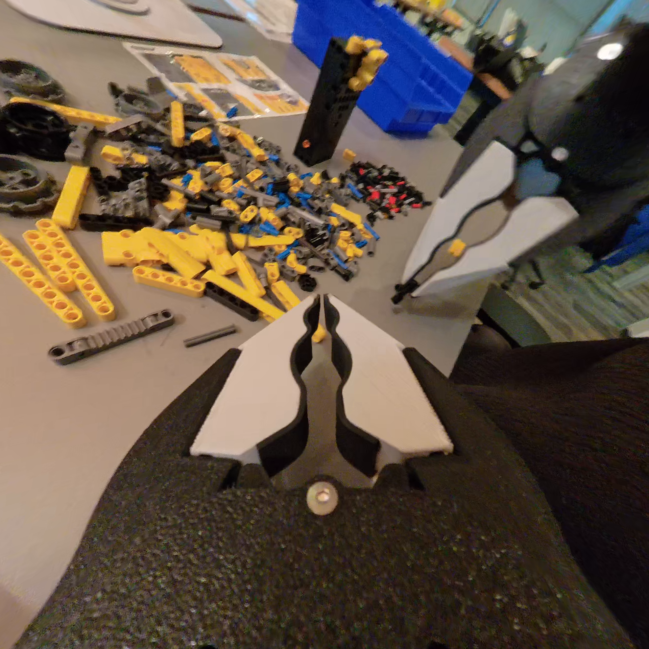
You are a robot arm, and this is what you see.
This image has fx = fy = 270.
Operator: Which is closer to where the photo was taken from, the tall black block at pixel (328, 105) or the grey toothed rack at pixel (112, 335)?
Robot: grey toothed rack
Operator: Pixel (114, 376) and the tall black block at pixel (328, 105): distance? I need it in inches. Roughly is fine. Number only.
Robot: 12
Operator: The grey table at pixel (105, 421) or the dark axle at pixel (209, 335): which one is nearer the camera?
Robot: grey table
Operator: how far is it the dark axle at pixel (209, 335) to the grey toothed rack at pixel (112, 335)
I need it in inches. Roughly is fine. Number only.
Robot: 2
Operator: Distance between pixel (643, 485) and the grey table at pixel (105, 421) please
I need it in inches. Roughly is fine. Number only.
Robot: 10
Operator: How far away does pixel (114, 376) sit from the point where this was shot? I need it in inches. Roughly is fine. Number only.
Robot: 5
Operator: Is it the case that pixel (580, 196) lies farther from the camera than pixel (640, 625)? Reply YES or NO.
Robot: YES
